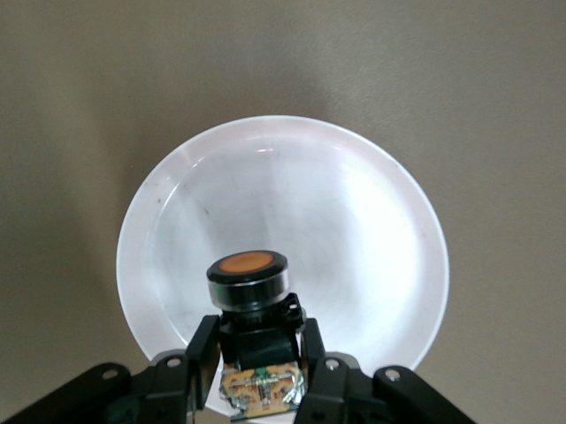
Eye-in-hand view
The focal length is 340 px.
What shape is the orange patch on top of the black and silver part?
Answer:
It's round, though it looks oval from this angle.
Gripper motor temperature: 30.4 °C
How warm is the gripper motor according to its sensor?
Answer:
30.4 °C
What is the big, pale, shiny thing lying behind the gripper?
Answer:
A plate
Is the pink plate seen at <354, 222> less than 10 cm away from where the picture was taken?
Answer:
no
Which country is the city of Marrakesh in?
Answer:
Marrakesh is in Morocco.
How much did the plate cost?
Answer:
I can't tell its price from a photo.
